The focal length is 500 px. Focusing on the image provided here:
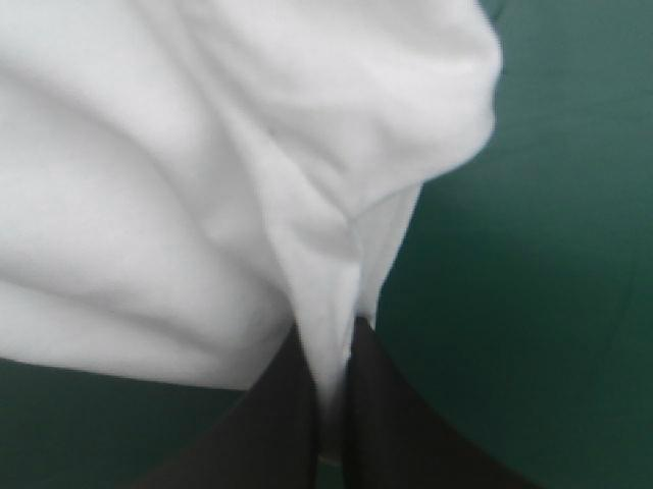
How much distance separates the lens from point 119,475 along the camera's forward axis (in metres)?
0.13

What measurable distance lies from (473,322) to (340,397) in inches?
1.32

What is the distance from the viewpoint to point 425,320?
0.363ft

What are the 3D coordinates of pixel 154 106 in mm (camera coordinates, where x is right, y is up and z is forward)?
(-32, 22, 96)

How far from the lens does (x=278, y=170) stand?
0.10 meters

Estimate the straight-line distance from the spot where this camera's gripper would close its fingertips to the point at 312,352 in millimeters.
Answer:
27

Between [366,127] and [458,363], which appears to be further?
[458,363]

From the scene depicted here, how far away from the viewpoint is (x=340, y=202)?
9.9cm

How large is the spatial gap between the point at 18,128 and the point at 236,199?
1.74 inches

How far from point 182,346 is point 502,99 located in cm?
8.5

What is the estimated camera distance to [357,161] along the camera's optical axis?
0.10 meters

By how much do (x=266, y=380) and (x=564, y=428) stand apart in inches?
2.89

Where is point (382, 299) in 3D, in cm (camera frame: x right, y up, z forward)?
(1.2, -1.7, 10.9)

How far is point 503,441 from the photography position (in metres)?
0.12

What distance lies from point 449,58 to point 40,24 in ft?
0.24

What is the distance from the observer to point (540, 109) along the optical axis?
94 millimetres

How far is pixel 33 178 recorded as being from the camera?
10.2 centimetres

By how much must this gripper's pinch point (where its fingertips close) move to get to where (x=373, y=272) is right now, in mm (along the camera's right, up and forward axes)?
(9, 21, -17)

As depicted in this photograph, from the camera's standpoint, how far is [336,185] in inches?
3.85

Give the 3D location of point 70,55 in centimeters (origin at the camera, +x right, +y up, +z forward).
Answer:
(-4.7, 3.0, 9.3)

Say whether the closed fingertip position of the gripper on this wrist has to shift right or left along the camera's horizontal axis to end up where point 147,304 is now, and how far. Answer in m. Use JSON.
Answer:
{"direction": "left", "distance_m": 0.040}

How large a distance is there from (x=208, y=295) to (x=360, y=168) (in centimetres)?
4.3

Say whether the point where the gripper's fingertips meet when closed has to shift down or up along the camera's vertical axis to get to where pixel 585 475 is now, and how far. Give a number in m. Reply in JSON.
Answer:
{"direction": "down", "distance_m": 0.028}
